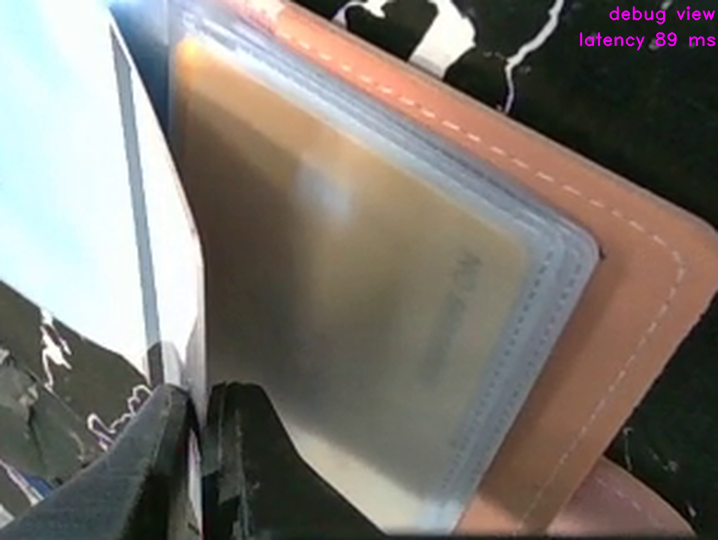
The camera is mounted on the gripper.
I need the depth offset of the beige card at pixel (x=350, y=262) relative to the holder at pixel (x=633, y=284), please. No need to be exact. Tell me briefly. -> It's 2 cm farther away.
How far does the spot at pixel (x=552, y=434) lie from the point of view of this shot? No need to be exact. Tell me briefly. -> Approximately 12 cm.
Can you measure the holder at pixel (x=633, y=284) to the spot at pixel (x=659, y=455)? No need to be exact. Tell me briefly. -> Approximately 3 cm.
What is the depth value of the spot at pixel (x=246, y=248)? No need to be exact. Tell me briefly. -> Looks like 14 cm.
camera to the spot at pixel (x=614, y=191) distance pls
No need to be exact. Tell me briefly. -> Somewhere near 10 cm.
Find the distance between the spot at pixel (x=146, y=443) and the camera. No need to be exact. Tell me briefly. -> The depth is 11 cm.
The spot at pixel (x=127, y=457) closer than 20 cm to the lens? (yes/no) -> yes
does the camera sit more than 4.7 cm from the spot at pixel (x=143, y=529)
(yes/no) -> yes
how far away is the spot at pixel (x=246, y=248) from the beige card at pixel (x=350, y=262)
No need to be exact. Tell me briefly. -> Somewhere around 2 cm.
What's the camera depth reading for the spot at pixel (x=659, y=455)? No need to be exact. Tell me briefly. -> Close to 12 cm.
